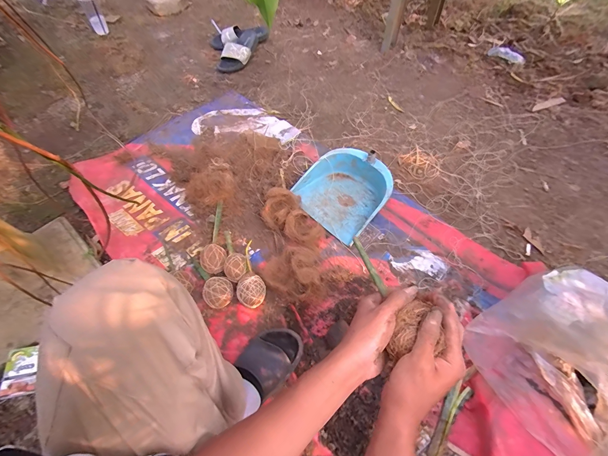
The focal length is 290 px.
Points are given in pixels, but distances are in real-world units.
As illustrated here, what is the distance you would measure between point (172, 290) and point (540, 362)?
601mm

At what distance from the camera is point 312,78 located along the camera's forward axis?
4.247 feet

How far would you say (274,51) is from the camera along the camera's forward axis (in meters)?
1.427

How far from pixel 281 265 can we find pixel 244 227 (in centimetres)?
19.6

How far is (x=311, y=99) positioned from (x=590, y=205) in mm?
1010

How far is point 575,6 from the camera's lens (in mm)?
1414

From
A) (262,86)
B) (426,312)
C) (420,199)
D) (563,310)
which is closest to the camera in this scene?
(426,312)

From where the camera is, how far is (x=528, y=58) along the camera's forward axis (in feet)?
3.980

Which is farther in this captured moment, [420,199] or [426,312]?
[420,199]

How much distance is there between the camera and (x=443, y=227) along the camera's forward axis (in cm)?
82.6

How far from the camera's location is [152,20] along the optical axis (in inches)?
62.48

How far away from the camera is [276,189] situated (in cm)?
79.7

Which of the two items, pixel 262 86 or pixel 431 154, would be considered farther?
pixel 262 86

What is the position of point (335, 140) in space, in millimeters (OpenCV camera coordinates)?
(113, -316, 1042)

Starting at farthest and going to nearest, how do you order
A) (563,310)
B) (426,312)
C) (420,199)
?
(420,199) > (563,310) > (426,312)

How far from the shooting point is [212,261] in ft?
2.383

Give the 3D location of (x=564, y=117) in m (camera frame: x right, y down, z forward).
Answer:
(0.961, -0.407, 1.062)

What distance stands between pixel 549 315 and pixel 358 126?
2.655ft

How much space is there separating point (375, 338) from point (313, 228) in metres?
0.458

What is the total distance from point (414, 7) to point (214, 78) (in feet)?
3.972

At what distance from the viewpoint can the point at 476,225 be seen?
83.3cm

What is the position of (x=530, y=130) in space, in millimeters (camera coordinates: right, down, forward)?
(814, -351, 1036)

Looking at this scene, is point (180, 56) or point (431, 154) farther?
point (180, 56)
